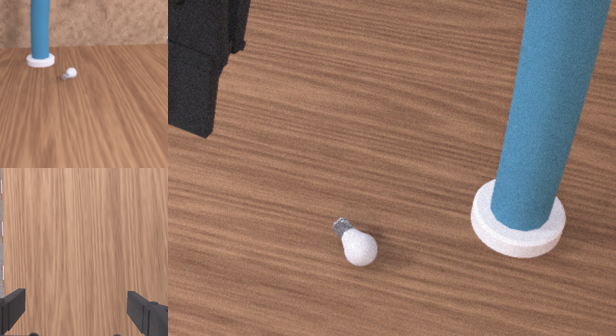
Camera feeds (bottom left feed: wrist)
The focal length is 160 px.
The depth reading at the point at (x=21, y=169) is 508 mm.
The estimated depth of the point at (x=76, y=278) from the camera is 468 mm.
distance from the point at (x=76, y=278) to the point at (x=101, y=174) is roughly 315 mm
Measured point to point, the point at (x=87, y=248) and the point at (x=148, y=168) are 289 mm apart.
